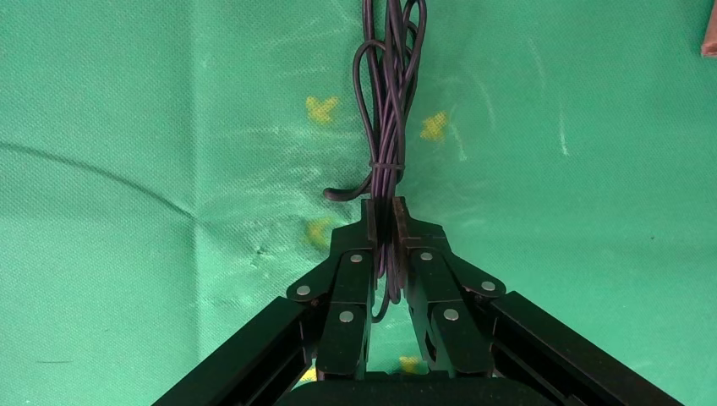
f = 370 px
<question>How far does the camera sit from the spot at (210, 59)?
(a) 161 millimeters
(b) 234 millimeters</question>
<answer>a</answer>
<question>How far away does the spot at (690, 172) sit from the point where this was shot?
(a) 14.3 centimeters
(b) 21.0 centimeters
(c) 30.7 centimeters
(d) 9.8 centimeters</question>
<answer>b</answer>
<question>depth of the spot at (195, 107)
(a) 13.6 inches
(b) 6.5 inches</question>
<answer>b</answer>
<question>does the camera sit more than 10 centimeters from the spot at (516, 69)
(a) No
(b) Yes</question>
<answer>b</answer>
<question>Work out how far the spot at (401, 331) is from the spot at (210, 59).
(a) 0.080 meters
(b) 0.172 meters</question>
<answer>b</answer>
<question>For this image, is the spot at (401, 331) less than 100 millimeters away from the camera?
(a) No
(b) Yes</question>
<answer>a</answer>
